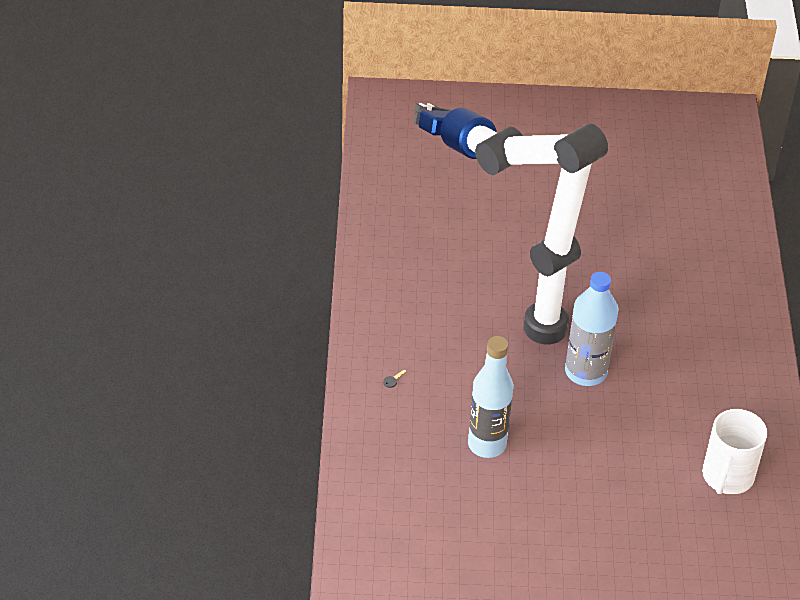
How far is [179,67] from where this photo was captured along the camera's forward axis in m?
4.447

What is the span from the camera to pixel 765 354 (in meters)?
3.050

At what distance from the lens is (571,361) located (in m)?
2.973

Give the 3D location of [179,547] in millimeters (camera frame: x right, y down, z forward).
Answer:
(-413, 463, 3511)

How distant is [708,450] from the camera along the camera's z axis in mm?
2839

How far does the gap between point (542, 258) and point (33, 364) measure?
4.343ft

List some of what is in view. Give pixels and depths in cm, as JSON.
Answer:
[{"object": "bottle", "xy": [592, 333], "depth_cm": 290.1}]

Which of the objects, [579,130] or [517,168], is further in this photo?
[517,168]

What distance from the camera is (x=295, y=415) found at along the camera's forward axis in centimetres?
373.6

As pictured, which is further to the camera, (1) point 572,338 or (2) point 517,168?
(2) point 517,168

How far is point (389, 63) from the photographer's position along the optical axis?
3.461 m

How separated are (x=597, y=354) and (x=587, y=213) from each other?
40.0cm

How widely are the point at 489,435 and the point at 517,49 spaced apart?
88.6 cm

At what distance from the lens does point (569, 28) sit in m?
3.389

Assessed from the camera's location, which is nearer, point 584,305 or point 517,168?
point 584,305

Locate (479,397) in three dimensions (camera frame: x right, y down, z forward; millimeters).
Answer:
(118, 145, 2795)

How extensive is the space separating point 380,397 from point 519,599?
42.6 cm

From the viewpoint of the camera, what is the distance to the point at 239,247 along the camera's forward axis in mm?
4049
